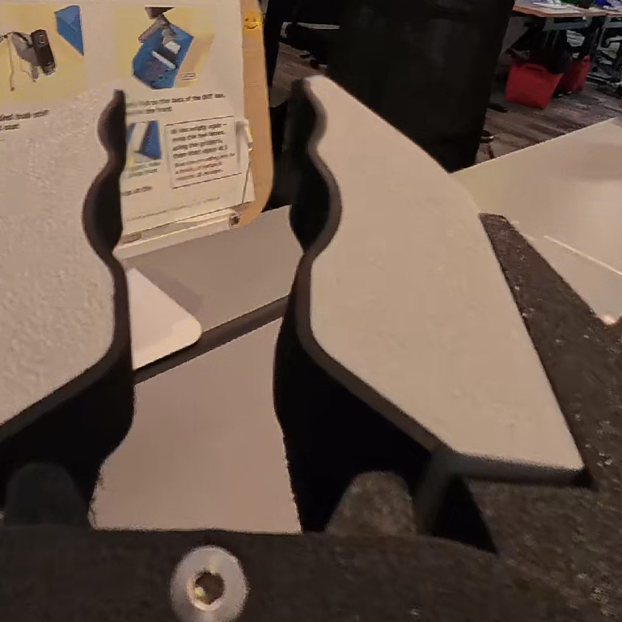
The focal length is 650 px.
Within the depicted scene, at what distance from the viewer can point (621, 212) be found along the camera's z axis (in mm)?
1294

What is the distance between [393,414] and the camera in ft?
0.24

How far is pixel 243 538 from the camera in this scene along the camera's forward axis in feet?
0.19

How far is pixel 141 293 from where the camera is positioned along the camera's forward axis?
67.1 cm

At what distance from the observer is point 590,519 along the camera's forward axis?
6.9cm

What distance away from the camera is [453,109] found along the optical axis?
71.33 inches

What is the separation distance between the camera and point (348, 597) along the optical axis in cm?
5.8

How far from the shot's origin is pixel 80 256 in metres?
0.08
